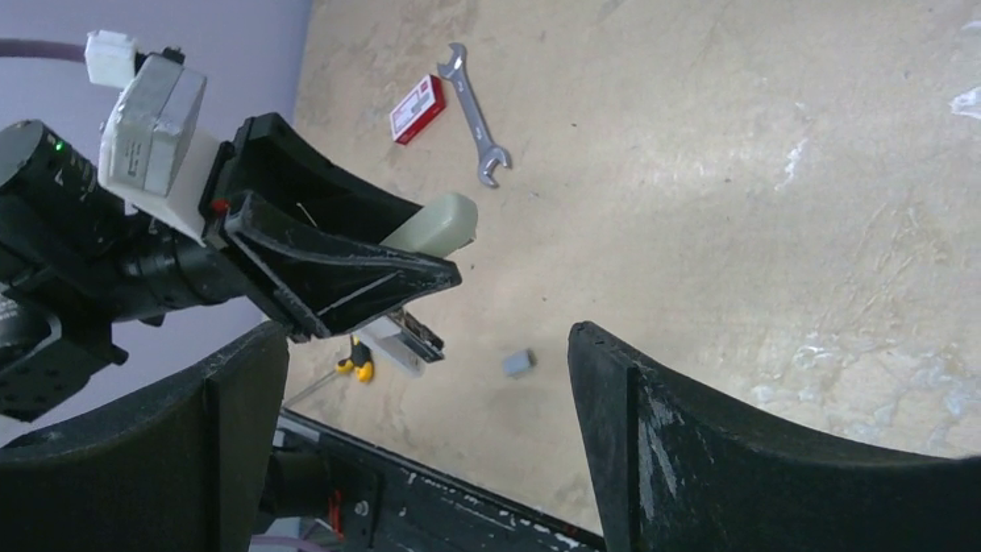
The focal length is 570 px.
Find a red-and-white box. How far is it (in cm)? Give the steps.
Pixel: (420, 107)
Edge pixels: (393, 133), (441, 85)
Size in pixels = √((441 − 393)² + (133 − 85)²) = 68 px
Actual size ≈ 7.1 cm
Distance = focal length × actual size / size in pixels = 570 × 7.1 / 68 = 59.5 cm
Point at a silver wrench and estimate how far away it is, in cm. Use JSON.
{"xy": [490, 153], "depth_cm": 49.0}
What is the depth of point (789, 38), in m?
0.321
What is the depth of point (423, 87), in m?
0.565
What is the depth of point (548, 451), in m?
0.403
